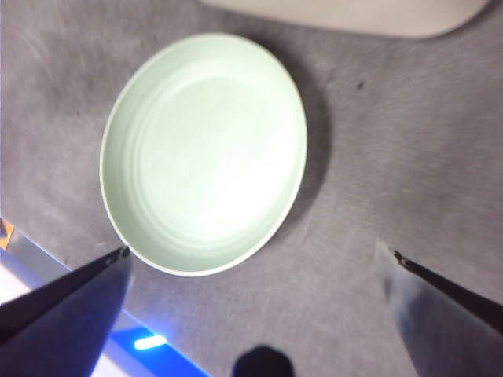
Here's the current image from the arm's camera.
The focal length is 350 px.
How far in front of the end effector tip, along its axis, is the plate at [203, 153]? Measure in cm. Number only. 18.4
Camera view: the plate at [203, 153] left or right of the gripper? left
